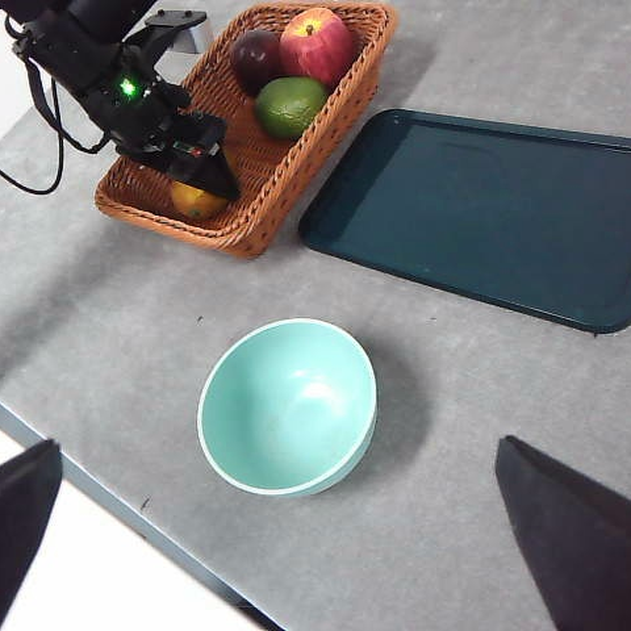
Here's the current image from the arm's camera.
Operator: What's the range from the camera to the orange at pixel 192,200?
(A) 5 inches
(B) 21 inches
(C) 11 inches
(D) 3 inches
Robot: B
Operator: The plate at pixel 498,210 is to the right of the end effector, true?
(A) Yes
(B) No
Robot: A
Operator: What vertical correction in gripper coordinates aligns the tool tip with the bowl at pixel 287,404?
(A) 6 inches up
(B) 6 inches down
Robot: B
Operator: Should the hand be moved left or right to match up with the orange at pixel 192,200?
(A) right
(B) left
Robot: B
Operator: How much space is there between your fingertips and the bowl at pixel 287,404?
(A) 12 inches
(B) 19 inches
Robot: A
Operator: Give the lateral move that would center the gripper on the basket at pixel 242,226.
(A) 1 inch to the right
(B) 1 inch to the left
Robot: B
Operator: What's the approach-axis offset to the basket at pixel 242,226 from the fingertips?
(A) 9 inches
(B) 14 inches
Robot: B
